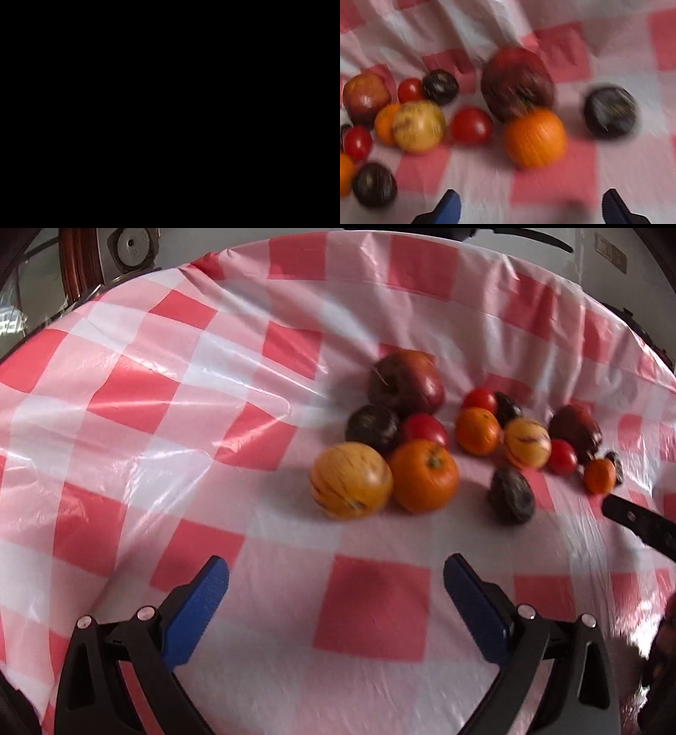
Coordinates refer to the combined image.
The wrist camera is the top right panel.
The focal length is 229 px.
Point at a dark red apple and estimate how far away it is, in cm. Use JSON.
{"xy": [517, 83], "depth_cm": 14.5}
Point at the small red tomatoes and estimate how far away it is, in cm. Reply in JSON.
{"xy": [471, 126], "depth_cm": 16.1}
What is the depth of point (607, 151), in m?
0.15
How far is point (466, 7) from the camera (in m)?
0.16
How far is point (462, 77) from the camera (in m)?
0.23
